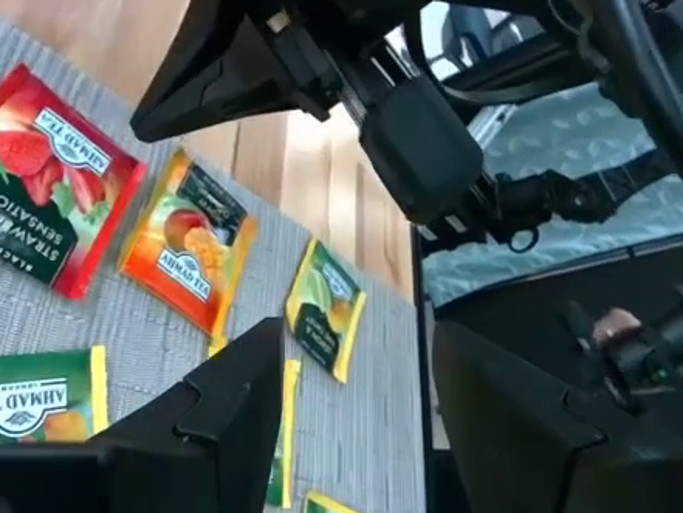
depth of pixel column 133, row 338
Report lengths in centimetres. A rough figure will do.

about 21 centimetres

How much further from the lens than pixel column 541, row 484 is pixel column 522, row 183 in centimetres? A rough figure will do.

about 63 centimetres

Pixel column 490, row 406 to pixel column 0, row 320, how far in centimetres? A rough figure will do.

about 17 centimetres

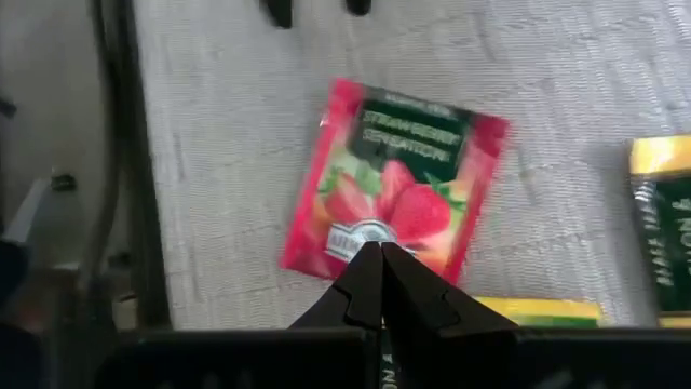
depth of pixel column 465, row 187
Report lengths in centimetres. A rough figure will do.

about 12 centimetres

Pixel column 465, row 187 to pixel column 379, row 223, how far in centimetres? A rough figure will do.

about 3 centimetres

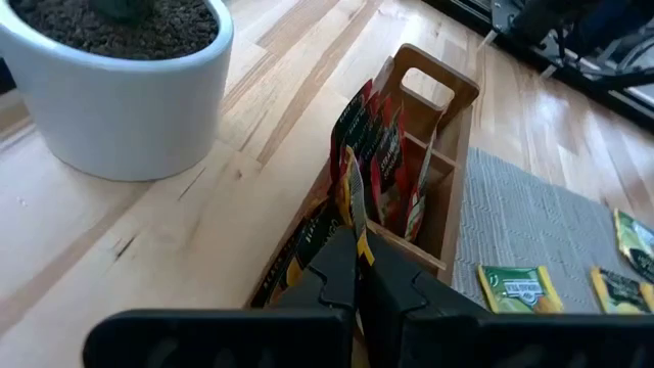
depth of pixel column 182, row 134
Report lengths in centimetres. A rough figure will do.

about 17 centimetres

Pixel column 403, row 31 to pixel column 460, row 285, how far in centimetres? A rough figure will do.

about 33 centimetres

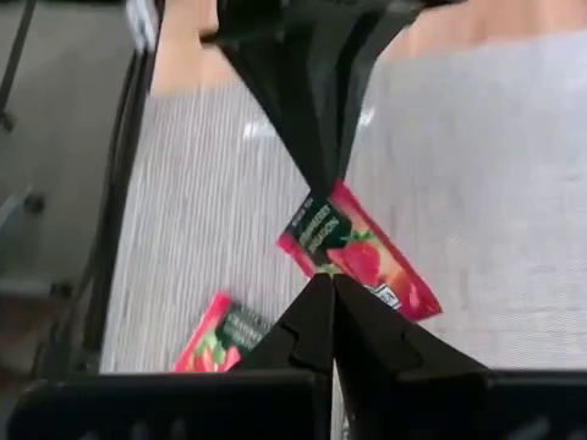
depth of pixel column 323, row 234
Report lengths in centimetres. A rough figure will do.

about 17 centimetres

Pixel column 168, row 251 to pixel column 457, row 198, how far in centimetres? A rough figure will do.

about 20 centimetres

